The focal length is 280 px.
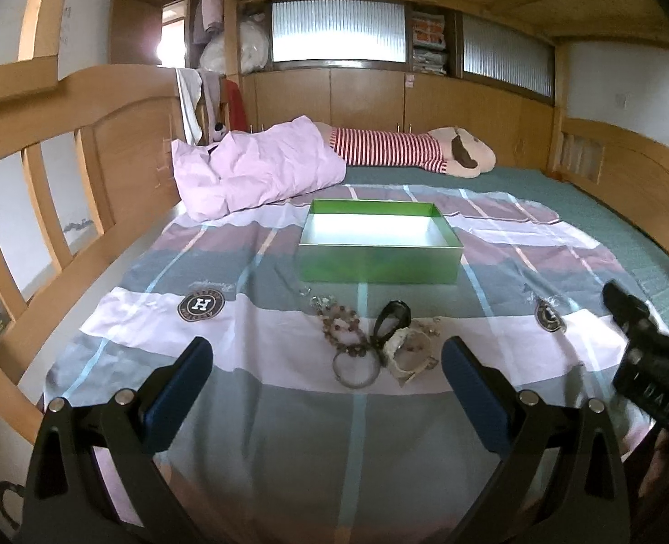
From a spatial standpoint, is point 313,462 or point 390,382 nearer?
point 313,462

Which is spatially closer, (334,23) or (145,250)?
(145,250)

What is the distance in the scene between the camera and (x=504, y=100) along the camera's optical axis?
115.5 centimetres

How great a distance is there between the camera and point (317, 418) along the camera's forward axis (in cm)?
26.9

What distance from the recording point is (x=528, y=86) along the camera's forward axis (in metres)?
1.113

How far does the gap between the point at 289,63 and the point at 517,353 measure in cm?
152.5

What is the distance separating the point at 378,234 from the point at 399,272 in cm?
16.3

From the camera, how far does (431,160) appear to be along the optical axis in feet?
3.638

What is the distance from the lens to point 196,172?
2.196 feet

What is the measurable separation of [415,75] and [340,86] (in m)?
0.397

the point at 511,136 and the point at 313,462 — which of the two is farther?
the point at 511,136

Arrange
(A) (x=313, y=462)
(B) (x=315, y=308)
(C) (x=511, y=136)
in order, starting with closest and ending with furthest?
(A) (x=313, y=462), (B) (x=315, y=308), (C) (x=511, y=136)

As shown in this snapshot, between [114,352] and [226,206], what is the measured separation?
0.479 meters

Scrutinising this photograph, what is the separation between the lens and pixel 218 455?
21.8 centimetres

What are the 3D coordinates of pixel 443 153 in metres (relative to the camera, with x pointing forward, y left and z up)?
(1.088, -0.487, 0.514)

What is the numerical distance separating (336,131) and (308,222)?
78.8cm

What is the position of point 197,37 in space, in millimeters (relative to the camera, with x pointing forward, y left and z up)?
(958, 727, 1244)

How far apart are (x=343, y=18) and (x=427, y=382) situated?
1590 mm

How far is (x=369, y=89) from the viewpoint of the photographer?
3.845 feet

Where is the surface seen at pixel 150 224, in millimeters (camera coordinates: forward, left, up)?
(598, 471, 116)

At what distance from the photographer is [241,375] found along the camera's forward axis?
0.300 meters

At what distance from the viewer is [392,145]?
1125mm

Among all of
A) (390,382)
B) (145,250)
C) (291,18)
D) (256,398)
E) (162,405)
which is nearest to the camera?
(162,405)
